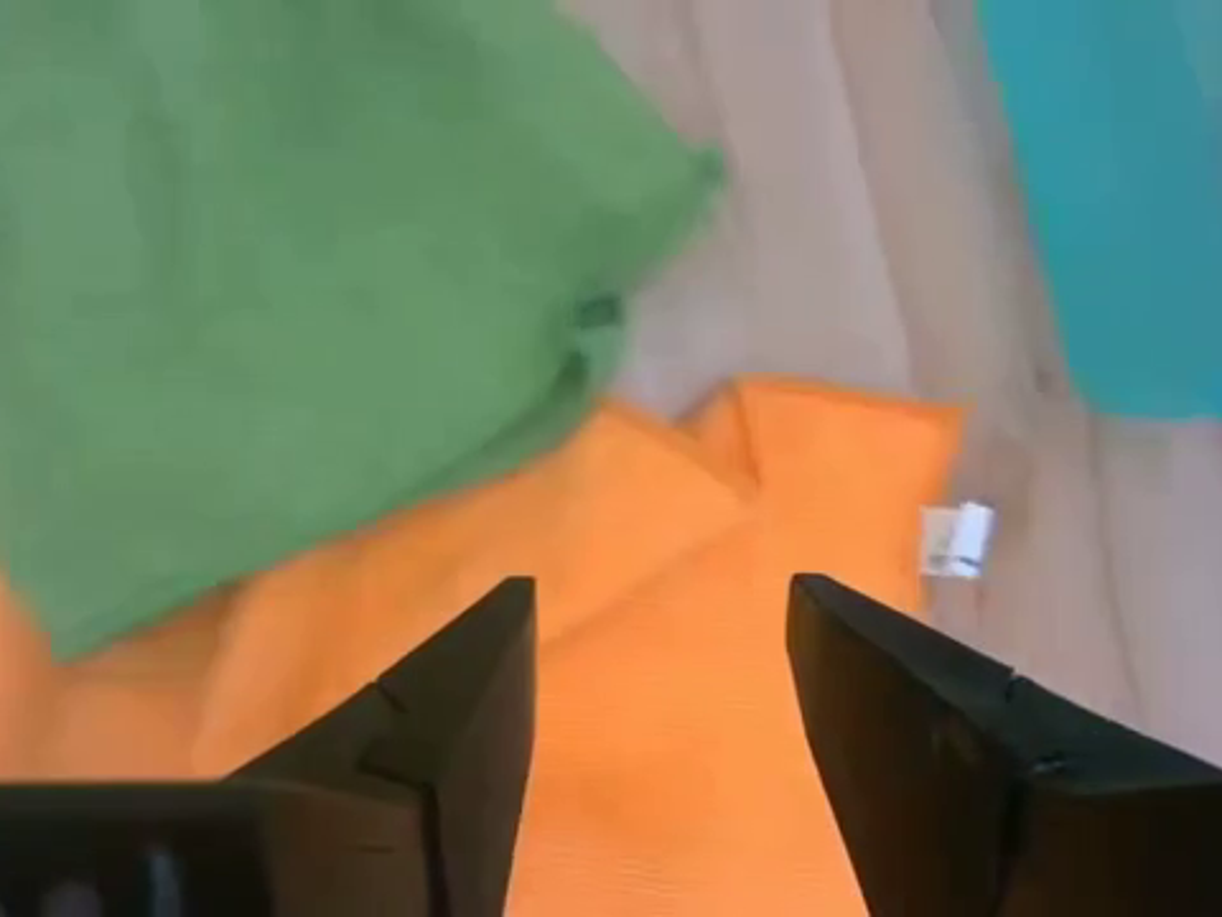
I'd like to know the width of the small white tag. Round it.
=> My estimate is 2 centimetres.
